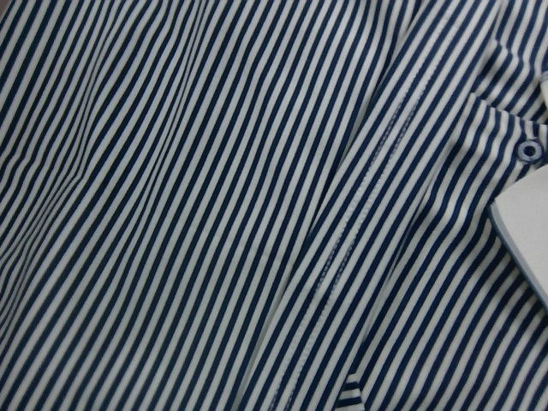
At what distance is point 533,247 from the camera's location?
0.179 m

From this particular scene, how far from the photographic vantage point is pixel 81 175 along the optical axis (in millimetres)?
201

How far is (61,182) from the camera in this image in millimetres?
202

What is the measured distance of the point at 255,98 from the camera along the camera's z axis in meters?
0.203

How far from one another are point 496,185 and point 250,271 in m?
0.125

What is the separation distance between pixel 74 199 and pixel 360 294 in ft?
0.486

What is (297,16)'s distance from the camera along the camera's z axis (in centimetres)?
20.8

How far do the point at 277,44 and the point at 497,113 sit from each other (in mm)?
115

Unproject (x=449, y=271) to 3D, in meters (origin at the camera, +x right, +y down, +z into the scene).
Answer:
(0.082, 0.031, 0.186)

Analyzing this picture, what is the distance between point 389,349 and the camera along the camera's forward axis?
18.1 cm

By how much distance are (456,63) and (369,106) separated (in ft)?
0.149

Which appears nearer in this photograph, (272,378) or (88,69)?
(272,378)

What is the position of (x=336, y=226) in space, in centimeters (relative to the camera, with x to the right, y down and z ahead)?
(2.9, 1.0, 18.6)

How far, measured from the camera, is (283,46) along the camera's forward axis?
0.678 feet

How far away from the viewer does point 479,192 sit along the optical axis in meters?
0.191

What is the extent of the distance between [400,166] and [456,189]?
0.102ft

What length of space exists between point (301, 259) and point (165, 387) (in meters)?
0.087

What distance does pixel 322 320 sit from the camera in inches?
7.14

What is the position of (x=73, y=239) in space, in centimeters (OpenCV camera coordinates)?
(-10.0, 1.7, 19.7)

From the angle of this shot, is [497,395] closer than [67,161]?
Yes
